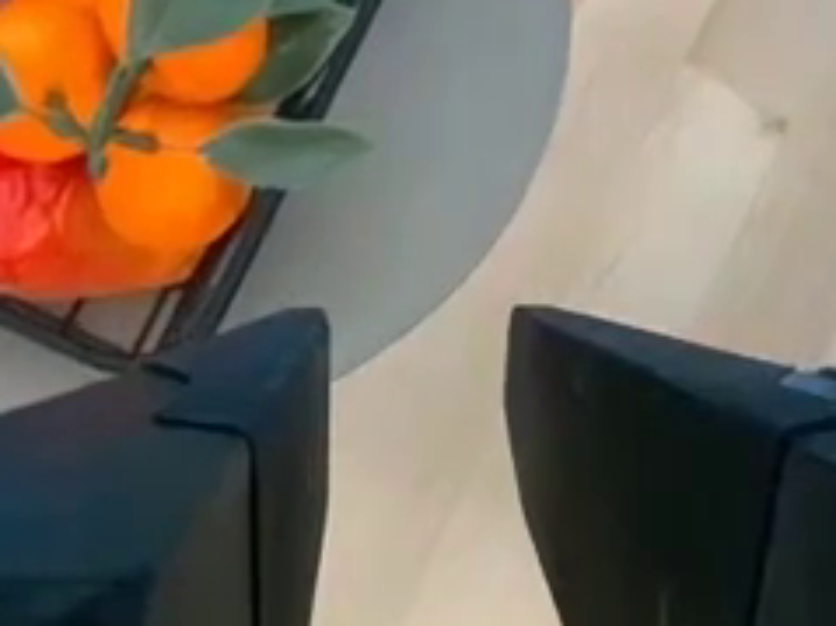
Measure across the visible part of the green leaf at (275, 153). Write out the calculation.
True size ≈ 4.1 cm
Endpoints: (204, 153), (365, 153)
Size in pixels = 365 − 204 = 161 px
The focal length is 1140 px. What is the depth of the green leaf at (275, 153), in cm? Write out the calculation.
Distance = focal length × true size / size in pixels = 1140 × 4.1 / 161 = 29.0 cm
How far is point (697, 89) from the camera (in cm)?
44.9
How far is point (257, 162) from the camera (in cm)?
28.6
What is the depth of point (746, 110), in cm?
44.7
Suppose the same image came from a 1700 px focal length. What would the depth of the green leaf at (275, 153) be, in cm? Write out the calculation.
Distance = focal length × true size / size in pixels = 1700 × 4.1 / 161 = 43.3 cm
